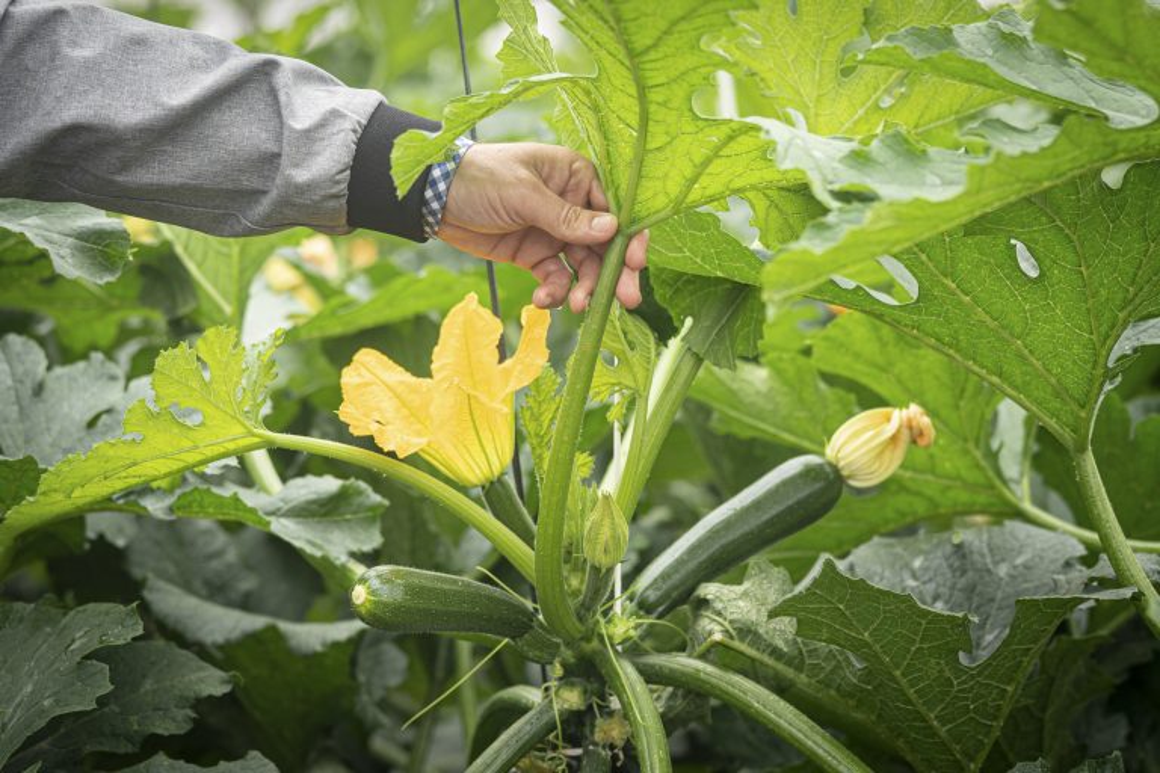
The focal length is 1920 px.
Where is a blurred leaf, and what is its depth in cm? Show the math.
Position in the image: (1014, 67)
Edges: (887, 36), (1159, 109)
Apparent span = sqrt((1159 - 887)^2 + (109 - 36)^2) = 282 px
Actual span ≈ 16.3 cm
Depth = focal length * actual span / apparent span = 1920 * 16.3 / 282 = 111.0 cm
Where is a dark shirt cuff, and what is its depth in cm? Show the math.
Position in the image: (379, 180)
Edges: (385, 233), (387, 104)
Apparent span = sqrt((387 - 385)^2 + (233 - 104)^2) = 129 px
Actual span ≈ 9.0 cm
Depth = focal length * actual span / apparent span = 1920 * 9.0 / 129 = 134.0 cm
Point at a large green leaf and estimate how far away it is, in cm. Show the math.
Position in the image: (823, 408)
Edges: (706, 372), (1002, 483)
Apparent span = sqrt((1002 - 706)^2 + (483 - 372)^2) = 316 px
Actual span ≈ 26.6 cm
Depth = focal length * actual span / apparent span = 1920 * 26.6 / 316 = 161.6 cm
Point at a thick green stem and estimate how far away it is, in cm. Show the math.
Position in the image: (567, 450)
Edges: (546, 619), (630, 203)
Apparent span = sqrt((630 - 546)^2 + (619 - 203)^2) = 424 px
Actual span ≈ 27.0 cm
Depth = focal length * actual span / apparent span = 1920 * 27.0 / 424 = 122.3 cm
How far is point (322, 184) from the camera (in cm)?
132.8
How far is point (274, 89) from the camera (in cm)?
133.8
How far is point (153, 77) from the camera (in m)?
1.345
